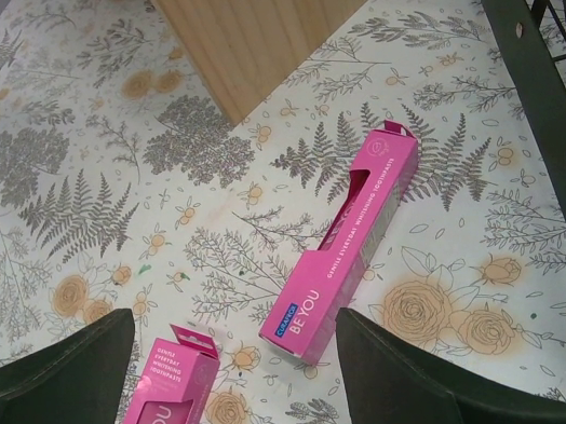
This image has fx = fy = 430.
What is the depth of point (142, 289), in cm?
35.6
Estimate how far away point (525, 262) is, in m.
0.253
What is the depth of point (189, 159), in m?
0.388
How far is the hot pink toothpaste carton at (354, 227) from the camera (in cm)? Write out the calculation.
Physical size ≈ 16.3 cm
Edge pixels: (286, 350), (408, 131)
Size in the image = √((408 - 286)² + (350 - 131)²) = 251 px
Depth = focal length × physical size / size in the image = 430 × 16.3 / 251 = 27.9 cm
